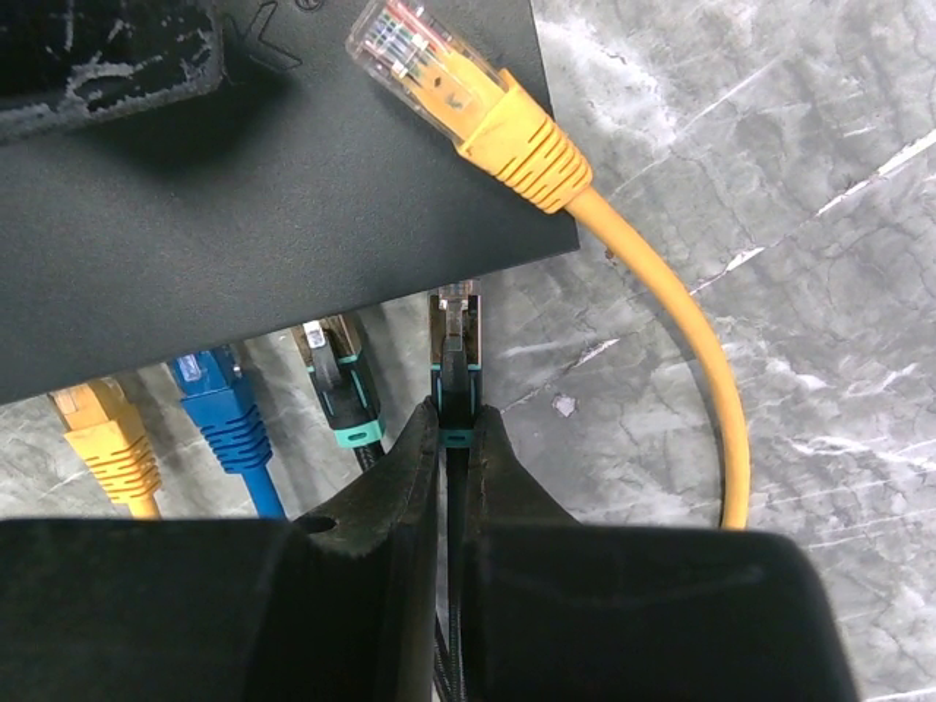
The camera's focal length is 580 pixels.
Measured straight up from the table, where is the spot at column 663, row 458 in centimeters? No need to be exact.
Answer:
0
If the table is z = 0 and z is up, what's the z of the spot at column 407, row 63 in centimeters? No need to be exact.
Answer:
5
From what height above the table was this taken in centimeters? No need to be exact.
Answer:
13
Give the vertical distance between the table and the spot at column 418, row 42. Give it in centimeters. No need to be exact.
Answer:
5
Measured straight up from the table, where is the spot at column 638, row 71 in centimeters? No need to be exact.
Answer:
0
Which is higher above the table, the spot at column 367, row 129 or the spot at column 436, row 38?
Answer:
spot at column 436, row 38
